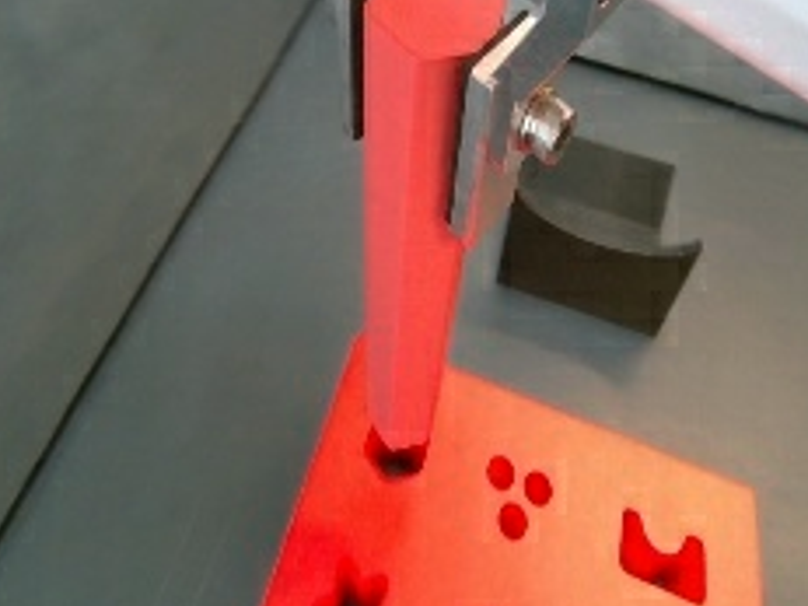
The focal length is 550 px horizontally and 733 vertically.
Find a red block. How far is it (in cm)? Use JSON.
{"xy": [596, 569], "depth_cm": 27.1}
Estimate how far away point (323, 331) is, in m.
0.395
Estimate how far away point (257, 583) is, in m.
0.312
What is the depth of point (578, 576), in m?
0.270
